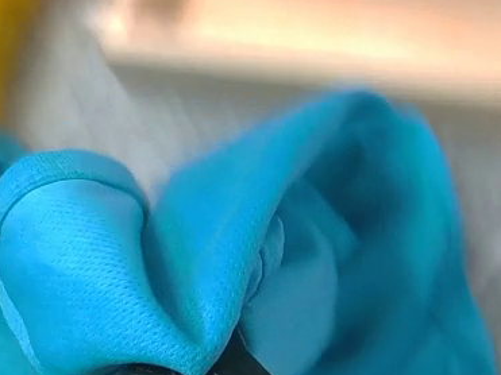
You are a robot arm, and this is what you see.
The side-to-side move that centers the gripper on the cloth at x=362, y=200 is 67 millimetres to the right.
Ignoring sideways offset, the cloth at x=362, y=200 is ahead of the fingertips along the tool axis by 90 millimetres.
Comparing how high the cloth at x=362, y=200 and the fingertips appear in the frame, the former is higher.
